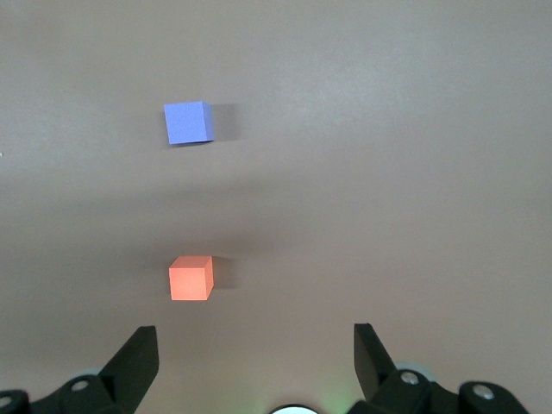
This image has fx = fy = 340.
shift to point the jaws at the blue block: left by 4.8 inches and up by 6.0 inches
